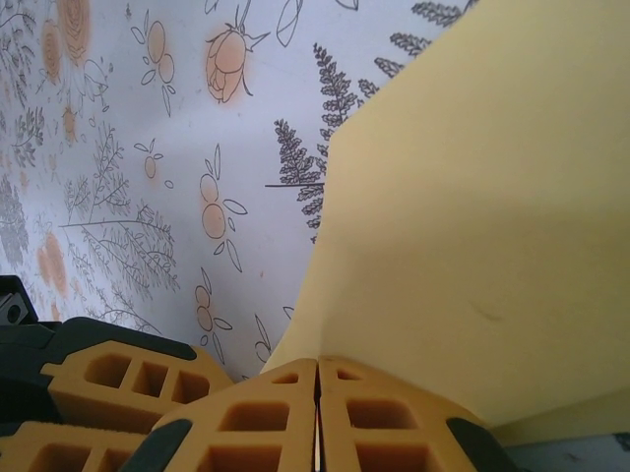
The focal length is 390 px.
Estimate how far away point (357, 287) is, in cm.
7.9
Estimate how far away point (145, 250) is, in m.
0.158
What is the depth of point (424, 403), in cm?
6.9
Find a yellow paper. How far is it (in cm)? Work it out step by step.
Location: (469, 274)
Opposite edges: (449, 31), (449, 397)
Size in pixels = 397 − 31 = 366 px
Real size ≈ 6.1 cm
Depth = focal length × real size ÷ size in pixels = 390 × 6.1 ÷ 366 = 6.5 cm
